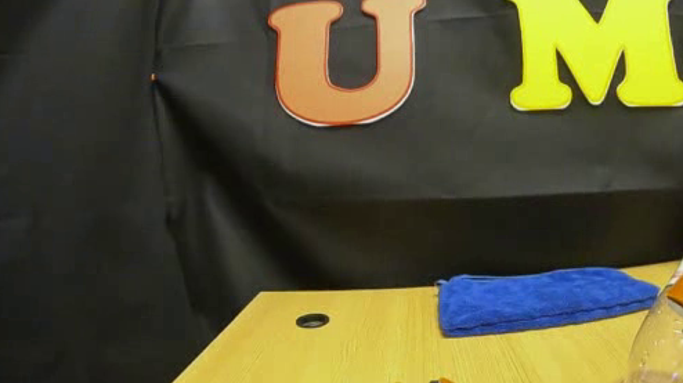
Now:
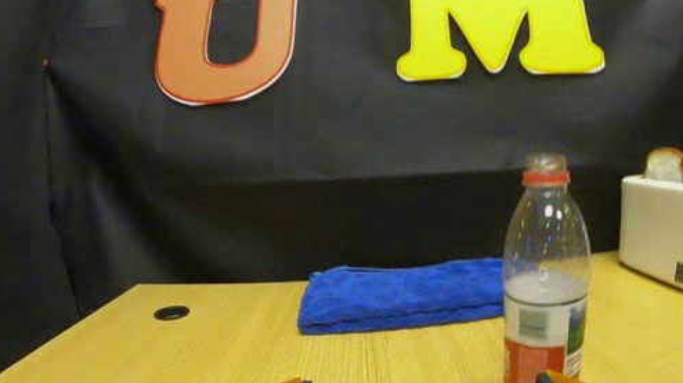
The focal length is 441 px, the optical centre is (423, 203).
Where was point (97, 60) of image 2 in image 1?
[209, 76]
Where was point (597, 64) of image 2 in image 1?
[682, 98]
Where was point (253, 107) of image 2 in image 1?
[377, 129]
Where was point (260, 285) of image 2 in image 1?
[384, 292]
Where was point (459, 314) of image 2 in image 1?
[575, 317]
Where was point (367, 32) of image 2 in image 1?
[480, 62]
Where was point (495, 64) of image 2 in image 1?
[597, 97]
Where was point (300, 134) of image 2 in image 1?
[426, 157]
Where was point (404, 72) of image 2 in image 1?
[517, 102]
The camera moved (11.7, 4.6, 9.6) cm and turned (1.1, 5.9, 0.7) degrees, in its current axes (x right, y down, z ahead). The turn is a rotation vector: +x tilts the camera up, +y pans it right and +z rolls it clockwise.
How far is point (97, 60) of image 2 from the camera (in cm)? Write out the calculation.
Match in image 1: (209, 76)
Lens distortion: too large to triangulate
Depth ≈ 63.4 cm
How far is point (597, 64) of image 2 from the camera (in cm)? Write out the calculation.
Match in image 1: (682, 98)
Lens distortion: too large to triangulate
Depth ≈ 64.7 cm
